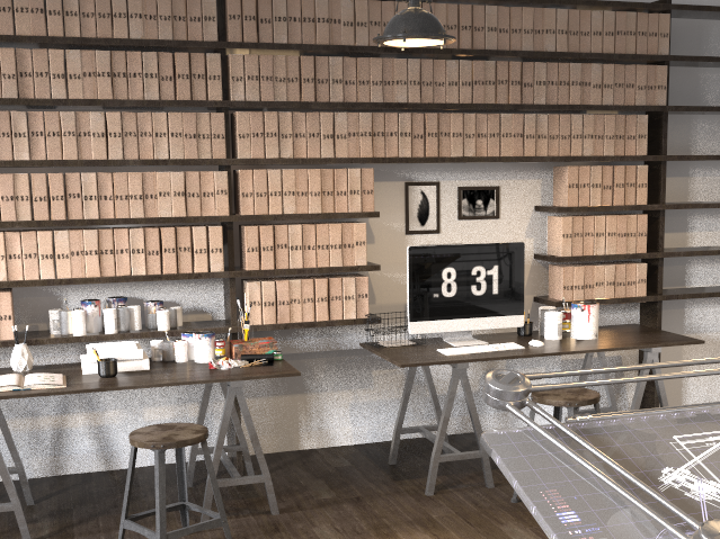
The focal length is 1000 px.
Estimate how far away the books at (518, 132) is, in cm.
539.0
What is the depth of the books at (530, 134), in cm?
541.4
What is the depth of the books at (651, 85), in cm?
561.5
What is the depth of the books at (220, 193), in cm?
492.5
